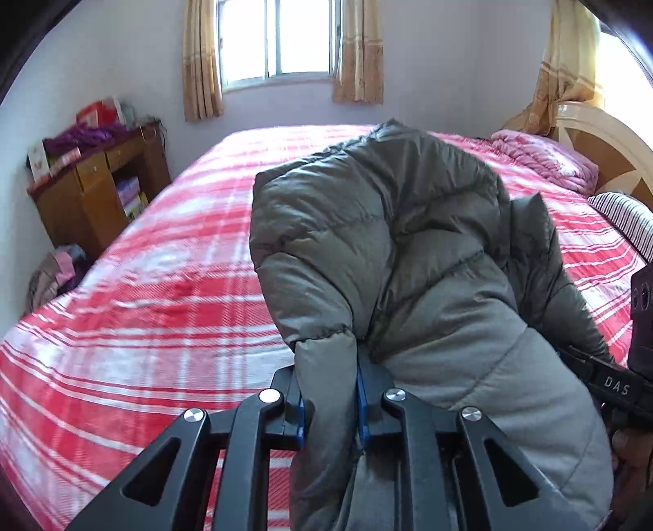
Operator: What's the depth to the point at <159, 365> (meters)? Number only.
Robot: 0.20
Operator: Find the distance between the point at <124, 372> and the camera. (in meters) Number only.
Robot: 0.18
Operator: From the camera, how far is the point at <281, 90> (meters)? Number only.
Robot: 1.63
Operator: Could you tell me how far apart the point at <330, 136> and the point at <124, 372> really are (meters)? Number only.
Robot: 1.02
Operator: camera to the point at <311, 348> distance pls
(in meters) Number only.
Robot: 0.09
